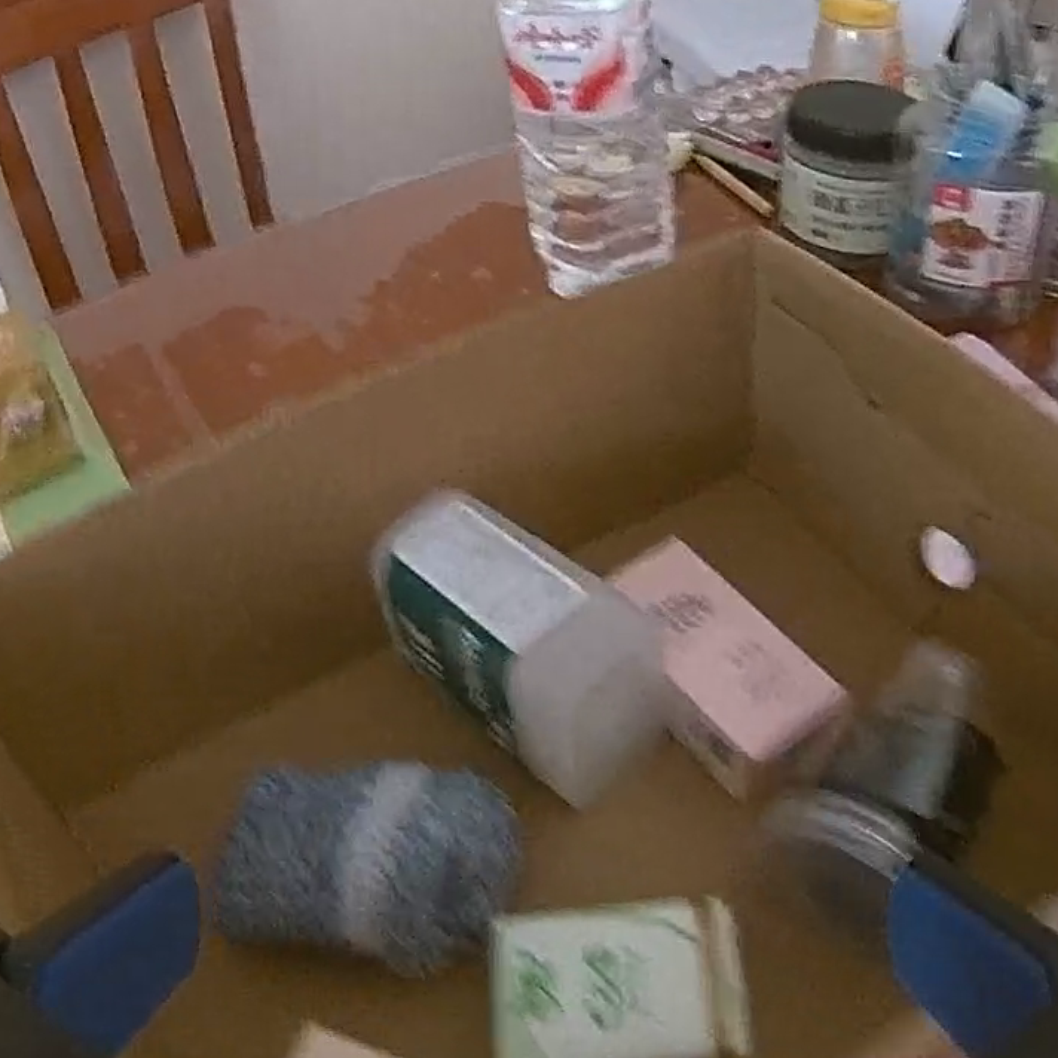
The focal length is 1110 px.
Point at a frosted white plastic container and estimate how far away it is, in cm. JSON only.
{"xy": [544, 654], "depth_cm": 29.3}
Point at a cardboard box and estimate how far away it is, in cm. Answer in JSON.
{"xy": [98, 694], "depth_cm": 31.6}
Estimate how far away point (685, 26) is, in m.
1.055
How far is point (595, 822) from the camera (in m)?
0.326
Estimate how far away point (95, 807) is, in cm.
33.8
